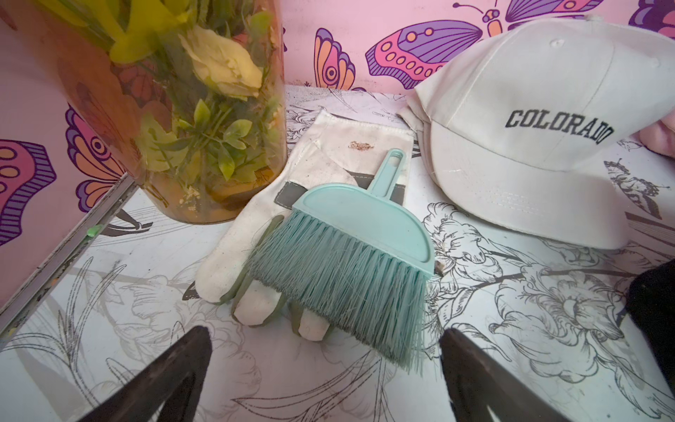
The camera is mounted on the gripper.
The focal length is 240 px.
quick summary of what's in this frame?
A teal hand brush lies on a white work glove, with an amber container of artificial-looking flowers and foliage to the left, an off-white Colorado cap to the right, and dark gripper fingers at the bottom edge.

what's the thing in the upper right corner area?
an off-white baseball cap

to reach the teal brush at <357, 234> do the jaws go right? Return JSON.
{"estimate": true}

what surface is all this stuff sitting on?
It's on a white surface printed with grey and black floral line drawings.

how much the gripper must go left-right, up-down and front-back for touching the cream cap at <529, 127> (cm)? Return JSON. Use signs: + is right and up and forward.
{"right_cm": 17.8, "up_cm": 5.3, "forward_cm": 15.1}

